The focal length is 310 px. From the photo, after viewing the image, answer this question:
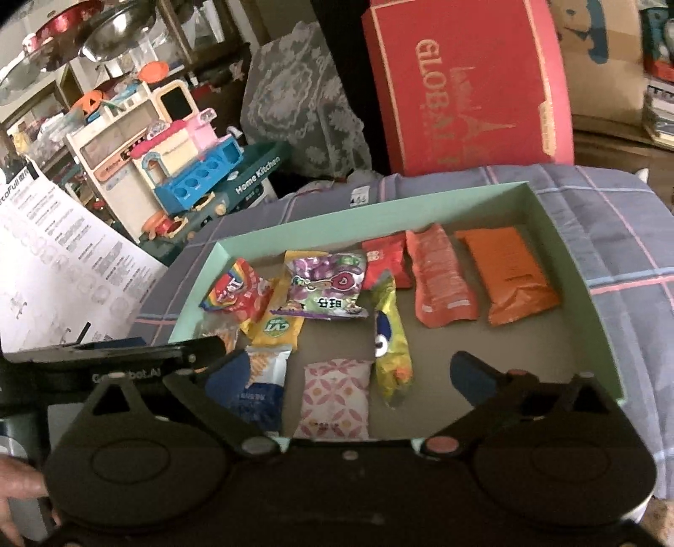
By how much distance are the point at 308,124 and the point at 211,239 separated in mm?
549

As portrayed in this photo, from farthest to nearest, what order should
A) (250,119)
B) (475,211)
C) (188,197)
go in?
(250,119) → (188,197) → (475,211)

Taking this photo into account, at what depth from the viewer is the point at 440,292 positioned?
0.275 m

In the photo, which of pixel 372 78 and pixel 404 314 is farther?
pixel 372 78

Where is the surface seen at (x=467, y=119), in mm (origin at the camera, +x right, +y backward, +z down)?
(198, -449, -265)

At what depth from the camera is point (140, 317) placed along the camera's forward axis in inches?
17.14

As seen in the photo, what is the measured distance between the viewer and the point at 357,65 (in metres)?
0.646

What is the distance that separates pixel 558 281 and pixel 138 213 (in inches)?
39.76

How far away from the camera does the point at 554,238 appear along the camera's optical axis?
23.2 centimetres

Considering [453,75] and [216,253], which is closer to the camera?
[216,253]

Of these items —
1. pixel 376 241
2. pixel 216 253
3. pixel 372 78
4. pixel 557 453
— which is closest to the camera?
pixel 557 453

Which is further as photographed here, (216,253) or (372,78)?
(372,78)

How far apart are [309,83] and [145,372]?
936 millimetres

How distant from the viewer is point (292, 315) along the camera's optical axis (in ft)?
0.947

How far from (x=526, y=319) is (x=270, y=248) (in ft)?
0.981

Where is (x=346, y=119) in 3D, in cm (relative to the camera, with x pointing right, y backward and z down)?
(-0.9, -80.0, -44.2)

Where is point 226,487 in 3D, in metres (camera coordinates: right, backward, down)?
(-0.021, -0.042, 0.037)

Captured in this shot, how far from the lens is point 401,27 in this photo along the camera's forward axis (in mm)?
403

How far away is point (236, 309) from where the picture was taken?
1.077 feet

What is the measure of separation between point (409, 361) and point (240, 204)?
78.6 cm

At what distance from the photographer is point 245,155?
0.976 metres

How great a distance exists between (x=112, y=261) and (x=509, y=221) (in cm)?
71.1

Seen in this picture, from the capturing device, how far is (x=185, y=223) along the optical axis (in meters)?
0.727
